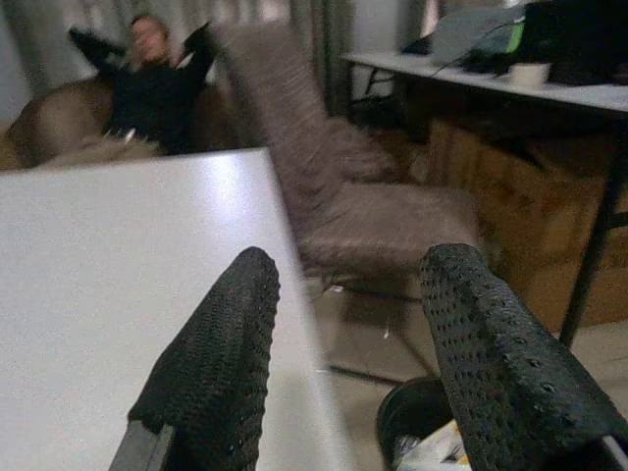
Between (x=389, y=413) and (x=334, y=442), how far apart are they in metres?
0.630

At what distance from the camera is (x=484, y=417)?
67 mm

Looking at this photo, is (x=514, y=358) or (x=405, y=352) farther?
(x=405, y=352)

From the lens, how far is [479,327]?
0.226 feet

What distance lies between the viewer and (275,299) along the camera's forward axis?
3.72 inches

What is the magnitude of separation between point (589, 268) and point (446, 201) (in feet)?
1.116

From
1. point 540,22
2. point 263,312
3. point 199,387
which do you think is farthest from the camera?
point 540,22

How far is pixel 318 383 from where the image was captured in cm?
21.6

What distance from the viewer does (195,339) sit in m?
0.066

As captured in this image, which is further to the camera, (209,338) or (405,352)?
(405,352)

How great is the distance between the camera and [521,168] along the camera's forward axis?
3.316ft

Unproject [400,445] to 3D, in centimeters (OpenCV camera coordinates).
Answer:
(16.0, 39.4, 75.3)

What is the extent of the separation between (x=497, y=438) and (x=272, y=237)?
0.304m

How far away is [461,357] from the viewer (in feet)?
0.250

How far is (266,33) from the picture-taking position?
904 mm

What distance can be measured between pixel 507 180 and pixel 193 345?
1149mm

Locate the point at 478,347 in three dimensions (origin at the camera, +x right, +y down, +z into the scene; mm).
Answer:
(28, 19, 69)
